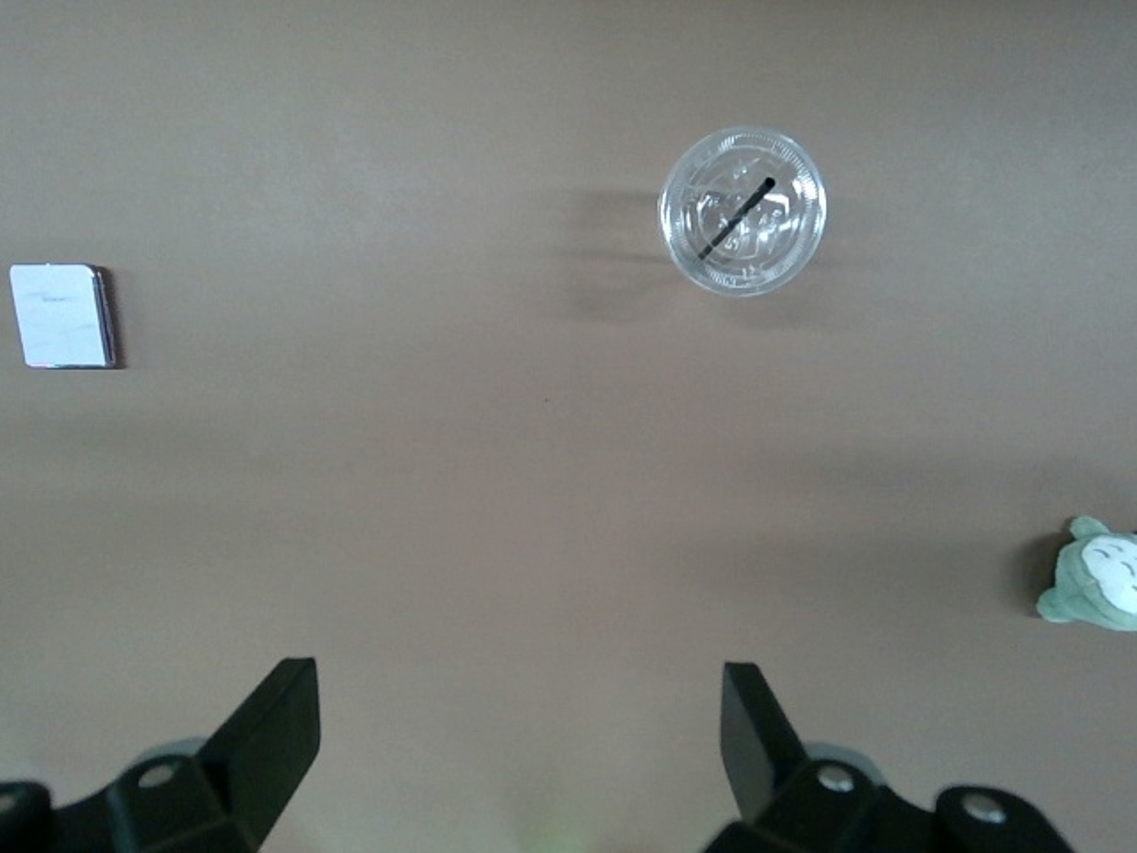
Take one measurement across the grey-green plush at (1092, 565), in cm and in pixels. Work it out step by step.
True span ≈ 8.6 cm
Edges: (1085, 623), (1099, 521)
Span in the image = √((1099 − 1085)² + (623 − 521)²) = 103 px
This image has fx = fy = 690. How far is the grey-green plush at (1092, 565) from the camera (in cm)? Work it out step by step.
Distance = focal length × true span ÷ span in the image = 690 × 8.6 ÷ 103 = 57.6 cm
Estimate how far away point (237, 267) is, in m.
0.578
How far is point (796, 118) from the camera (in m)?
0.529
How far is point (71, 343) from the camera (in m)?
0.591
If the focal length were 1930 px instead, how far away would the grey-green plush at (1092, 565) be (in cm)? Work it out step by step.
Distance = focal length × true span ÷ span in the image = 1930 × 8.6 ÷ 103 = 161.1 cm
